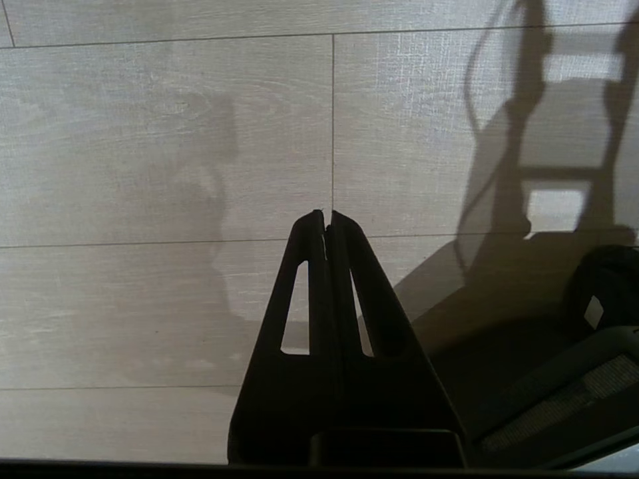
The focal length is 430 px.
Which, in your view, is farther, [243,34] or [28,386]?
[28,386]

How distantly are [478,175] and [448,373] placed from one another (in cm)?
21.4

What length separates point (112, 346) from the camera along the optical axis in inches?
19.80

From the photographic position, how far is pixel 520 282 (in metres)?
0.496

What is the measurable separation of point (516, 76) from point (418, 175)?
122mm

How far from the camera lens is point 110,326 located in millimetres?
492

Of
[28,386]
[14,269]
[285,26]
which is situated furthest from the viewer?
[28,386]

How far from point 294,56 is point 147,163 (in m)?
0.175

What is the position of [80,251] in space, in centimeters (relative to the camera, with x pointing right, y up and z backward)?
(-26.1, -1.2, -45.3)

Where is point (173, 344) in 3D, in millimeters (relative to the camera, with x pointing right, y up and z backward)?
(-175, -126, -506)

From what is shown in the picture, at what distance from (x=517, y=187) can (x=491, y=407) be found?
0.735 ft

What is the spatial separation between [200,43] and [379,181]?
0.211m

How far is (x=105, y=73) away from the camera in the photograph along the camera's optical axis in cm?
38.4

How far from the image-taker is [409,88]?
1.336 ft

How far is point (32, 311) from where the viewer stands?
0.480 meters

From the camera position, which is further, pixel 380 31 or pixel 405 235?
pixel 405 235

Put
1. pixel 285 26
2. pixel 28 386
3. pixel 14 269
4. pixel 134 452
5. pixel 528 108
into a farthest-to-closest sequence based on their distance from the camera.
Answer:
pixel 134 452, pixel 28 386, pixel 14 269, pixel 528 108, pixel 285 26

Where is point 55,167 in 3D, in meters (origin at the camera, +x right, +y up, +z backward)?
(-0.265, 0.073, -0.415)

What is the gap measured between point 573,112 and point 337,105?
0.730 ft

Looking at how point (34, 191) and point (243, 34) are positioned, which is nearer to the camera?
point (243, 34)

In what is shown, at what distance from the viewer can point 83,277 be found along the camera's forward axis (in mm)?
465

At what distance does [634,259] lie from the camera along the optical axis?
419 mm

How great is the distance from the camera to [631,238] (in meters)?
0.482
